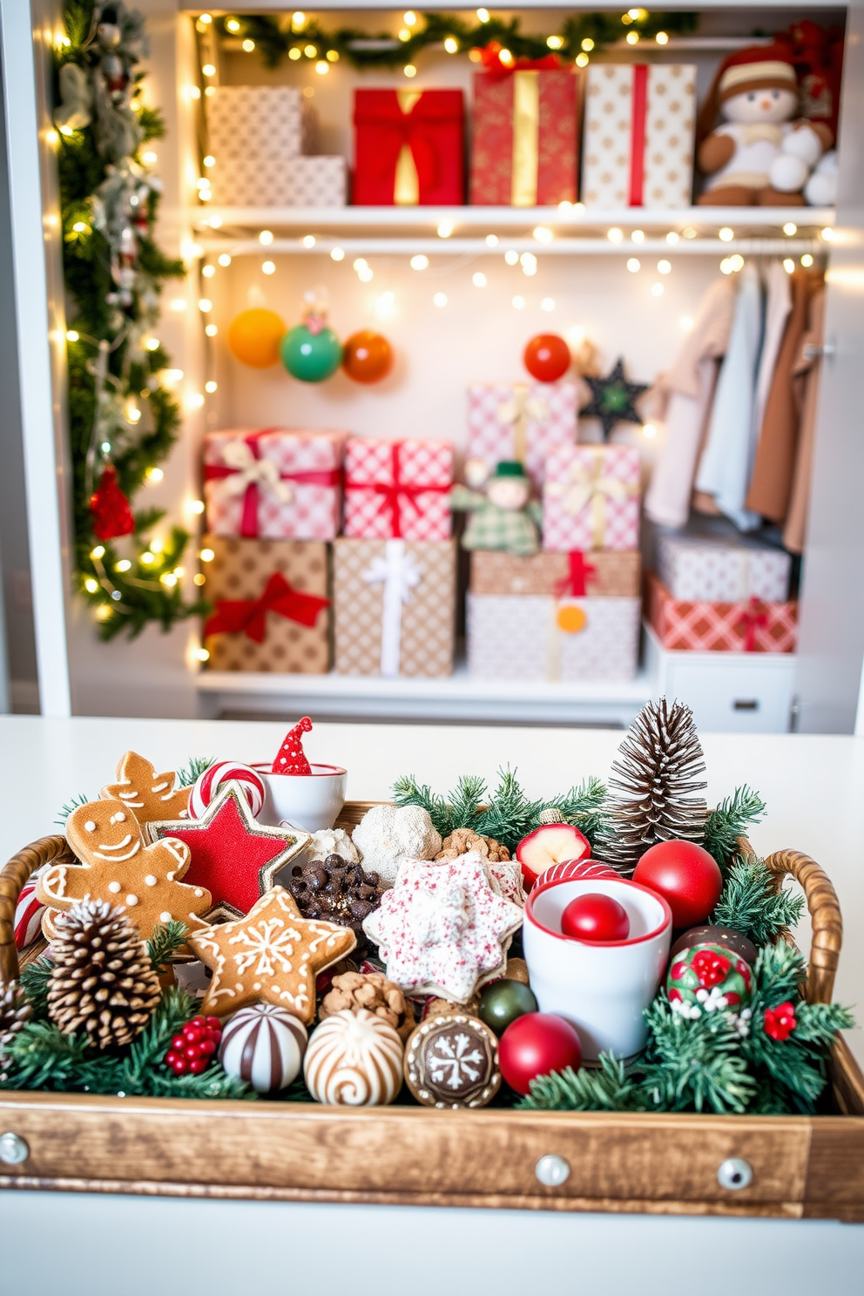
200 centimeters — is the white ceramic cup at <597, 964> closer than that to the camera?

yes

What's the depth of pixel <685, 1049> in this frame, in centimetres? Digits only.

84

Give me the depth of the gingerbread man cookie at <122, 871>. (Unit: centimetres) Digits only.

91

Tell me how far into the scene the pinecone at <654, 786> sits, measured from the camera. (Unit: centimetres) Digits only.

97

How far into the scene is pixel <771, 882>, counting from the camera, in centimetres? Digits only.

93

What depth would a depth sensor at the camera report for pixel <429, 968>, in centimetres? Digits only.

88

